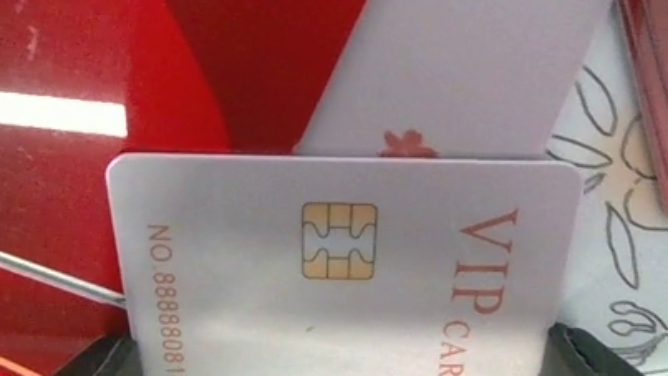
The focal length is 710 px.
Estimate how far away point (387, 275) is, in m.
0.09
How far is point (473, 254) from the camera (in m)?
0.09
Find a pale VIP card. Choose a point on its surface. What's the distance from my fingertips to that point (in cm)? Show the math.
Where the fingertips would meet: at (349, 372), depth ≈ 9.5 cm
Pale VIP card: at (343, 282), depth ≈ 8.9 cm
Ahead = object depth − fingertip depth = 8.9 − 9.5 = -0.6 cm
Right of the fingertips ≈ -0.1 cm
Down from the fingertips ≈ -1.4 cm
Straight-line distance = √(ahead² + right² + down²) = √((-0.6)² + (-0.1)² + (-1.4)²) = 1.5 cm
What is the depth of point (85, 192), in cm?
8.4
